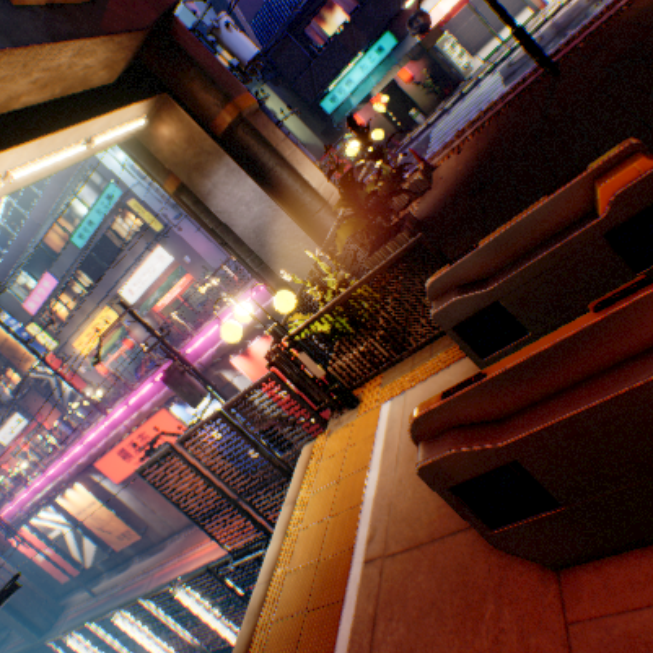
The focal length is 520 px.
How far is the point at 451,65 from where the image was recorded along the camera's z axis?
75.2 feet

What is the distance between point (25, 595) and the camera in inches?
1232

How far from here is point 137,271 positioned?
32.4m

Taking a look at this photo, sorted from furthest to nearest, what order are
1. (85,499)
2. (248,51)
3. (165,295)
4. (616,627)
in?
(165,295) → (85,499) → (248,51) → (616,627)

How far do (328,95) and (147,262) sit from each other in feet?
51.1

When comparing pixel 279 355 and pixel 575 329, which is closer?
pixel 575 329

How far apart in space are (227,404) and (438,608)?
448 centimetres

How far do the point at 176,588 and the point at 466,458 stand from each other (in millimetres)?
9764

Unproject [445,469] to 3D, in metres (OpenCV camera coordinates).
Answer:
(0.67, 0.81, 3.20)

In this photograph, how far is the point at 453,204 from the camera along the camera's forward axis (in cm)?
1035

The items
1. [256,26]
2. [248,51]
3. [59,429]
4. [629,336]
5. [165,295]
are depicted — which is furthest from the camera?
[59,429]

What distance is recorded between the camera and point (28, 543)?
1198 inches

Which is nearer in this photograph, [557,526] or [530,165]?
[557,526]

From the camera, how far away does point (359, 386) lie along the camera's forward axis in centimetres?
723

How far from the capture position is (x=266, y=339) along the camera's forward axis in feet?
59.5

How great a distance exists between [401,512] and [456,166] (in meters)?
9.49

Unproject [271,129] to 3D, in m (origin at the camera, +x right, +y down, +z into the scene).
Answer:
(-1.49, -5.23, 13.26)

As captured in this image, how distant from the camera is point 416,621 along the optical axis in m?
3.91

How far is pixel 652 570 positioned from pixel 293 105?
91.8 ft

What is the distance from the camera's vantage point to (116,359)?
123ft

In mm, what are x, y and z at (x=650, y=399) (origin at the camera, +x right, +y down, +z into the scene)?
(1503, 326, 2656)

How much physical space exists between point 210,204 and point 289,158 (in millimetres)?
2393

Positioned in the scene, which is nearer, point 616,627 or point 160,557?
point 616,627
